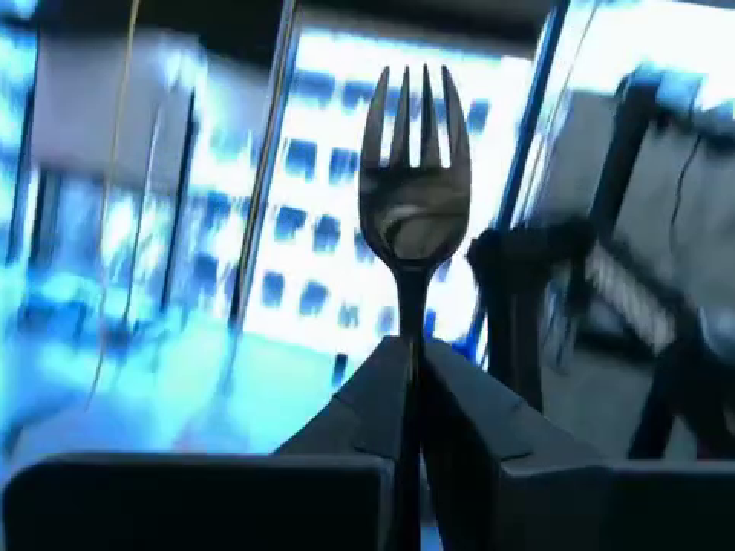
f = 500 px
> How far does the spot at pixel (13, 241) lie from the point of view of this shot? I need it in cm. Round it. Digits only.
312
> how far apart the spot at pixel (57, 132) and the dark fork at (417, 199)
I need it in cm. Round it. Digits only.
359
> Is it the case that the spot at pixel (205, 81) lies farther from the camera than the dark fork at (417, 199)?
yes
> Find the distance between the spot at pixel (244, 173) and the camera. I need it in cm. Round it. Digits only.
311
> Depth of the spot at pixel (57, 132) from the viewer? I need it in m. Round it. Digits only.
3.01
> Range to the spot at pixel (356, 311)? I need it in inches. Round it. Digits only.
128
